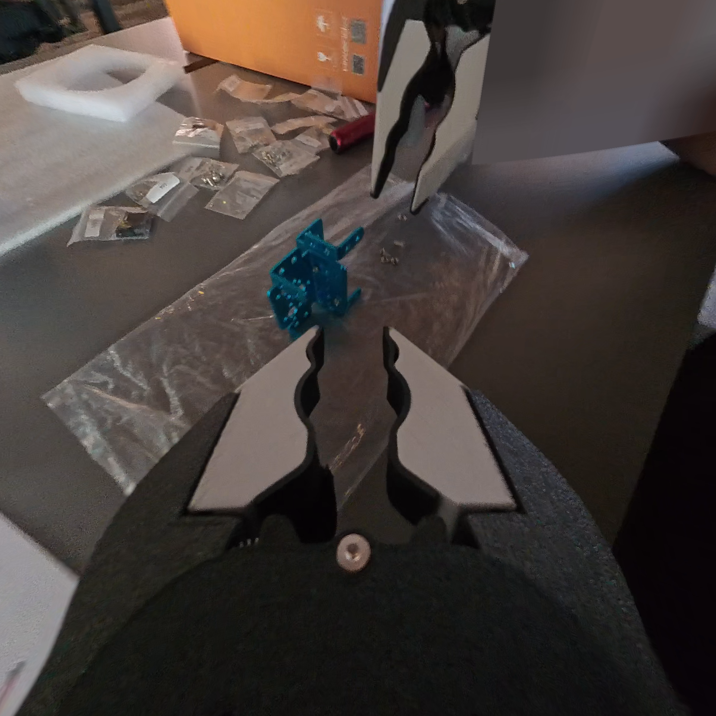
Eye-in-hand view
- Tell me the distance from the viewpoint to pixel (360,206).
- It's about 26.4 cm away.
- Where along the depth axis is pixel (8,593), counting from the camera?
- That's 13.5 cm.
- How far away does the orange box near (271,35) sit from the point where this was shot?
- Estimated at 33.5 cm.
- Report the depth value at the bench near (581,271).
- I'd say 23.6 cm.
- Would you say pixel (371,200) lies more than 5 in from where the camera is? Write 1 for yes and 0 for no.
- 1
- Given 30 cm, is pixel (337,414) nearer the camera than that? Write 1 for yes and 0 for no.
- 1
